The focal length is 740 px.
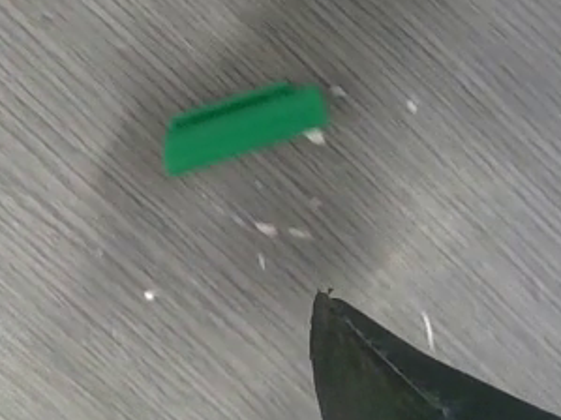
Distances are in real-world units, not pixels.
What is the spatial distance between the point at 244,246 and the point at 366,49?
2.35 inches

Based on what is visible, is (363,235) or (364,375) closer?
(364,375)

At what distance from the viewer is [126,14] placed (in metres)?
0.184

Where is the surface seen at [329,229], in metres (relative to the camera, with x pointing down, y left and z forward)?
(0.005, -0.012, 0.200)

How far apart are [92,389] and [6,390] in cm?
2.8

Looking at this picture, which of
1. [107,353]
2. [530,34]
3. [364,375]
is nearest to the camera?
[364,375]

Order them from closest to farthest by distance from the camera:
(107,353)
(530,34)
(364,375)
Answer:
(364,375) → (530,34) → (107,353)

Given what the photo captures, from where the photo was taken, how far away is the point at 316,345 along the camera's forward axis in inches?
5.69

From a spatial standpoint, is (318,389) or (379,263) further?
(379,263)

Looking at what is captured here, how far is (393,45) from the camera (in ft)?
0.613

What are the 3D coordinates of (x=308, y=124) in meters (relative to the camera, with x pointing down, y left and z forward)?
(-0.021, -0.006, 0.184)

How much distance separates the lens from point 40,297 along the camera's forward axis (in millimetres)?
206

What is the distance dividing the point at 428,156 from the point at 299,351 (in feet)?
0.209

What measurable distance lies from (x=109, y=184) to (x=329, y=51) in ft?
0.220

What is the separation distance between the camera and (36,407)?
21.6cm

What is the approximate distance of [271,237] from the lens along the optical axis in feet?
0.658

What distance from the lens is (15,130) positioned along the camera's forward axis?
0.631 ft

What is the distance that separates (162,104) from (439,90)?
6.9 centimetres

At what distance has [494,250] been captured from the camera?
0.660ft

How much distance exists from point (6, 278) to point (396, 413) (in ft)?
0.469

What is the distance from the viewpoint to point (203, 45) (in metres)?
0.187

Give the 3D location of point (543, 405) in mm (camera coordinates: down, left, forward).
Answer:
(53, -70, 213)
